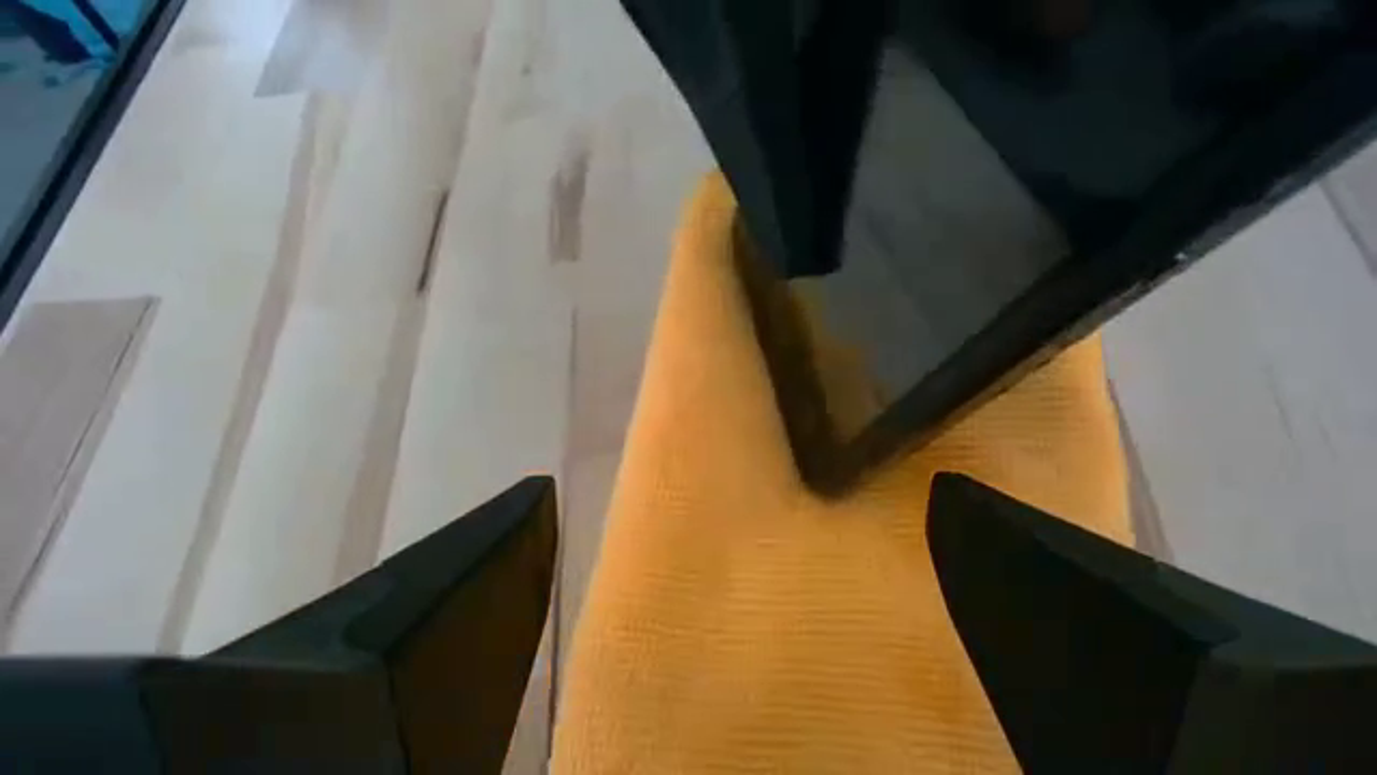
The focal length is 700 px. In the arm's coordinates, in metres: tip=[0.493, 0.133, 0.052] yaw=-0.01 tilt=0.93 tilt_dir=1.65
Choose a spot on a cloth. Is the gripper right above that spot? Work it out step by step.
Cloth: pixel (767, 657)
Where the gripper would land: (760, 569)
Error right in the picture ≈ 0.000 m
Error up in the picture ≈ -0.016 m
Picture right, in the arm's axes = (cos(yaw), sin(yaw)) = (cos(-0.01), sin(-0.01)) = (1.000, -0.010)
Picture up, in the arm's axes = (-sin(yaw), cos(yaw)) = (0.010, 1.000)
Move = error right · picture right + error up · picture up = 0.000 · (1.000, -0.010) + (-0.016) · (0.010, 1.000) = (0.000, -0.016) m
New position = tip + move = (0.493, 0.133) + (0.000, -0.016) = (0.493, 0.117) m
Distance to move = √(0.000² + (-0.016)²) = 0.016 m
Lined up (within 0.02 m)? 0.016 < 0.02, so yes
